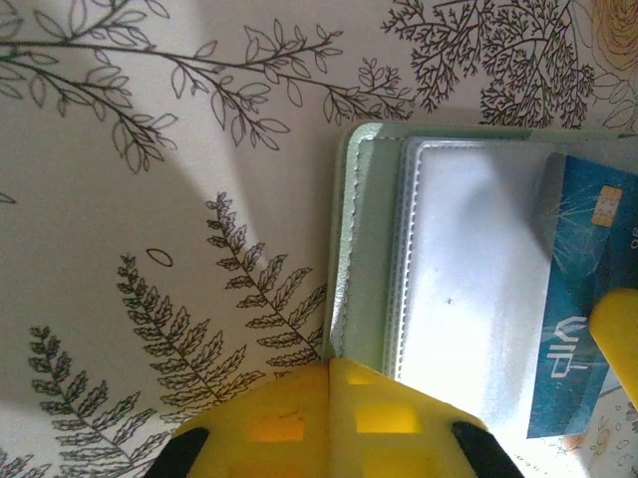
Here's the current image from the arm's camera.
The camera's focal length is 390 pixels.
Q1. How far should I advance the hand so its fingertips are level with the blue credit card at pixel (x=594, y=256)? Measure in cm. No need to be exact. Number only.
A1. 3

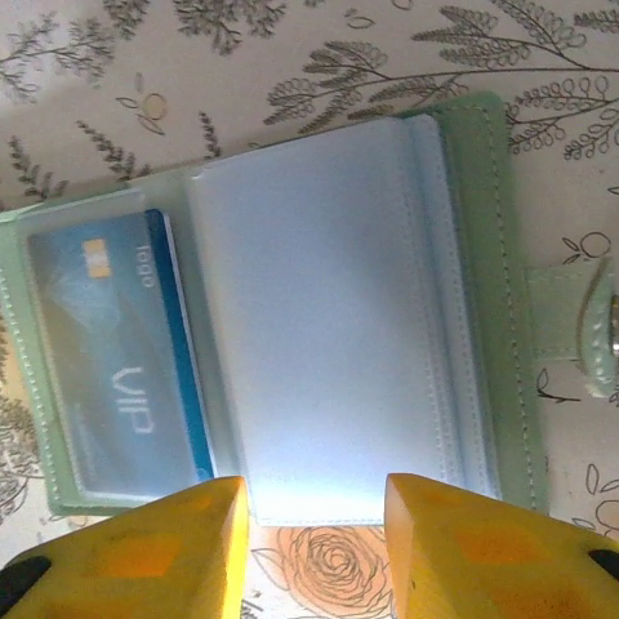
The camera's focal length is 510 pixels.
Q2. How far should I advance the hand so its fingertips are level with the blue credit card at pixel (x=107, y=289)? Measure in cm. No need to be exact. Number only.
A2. 8

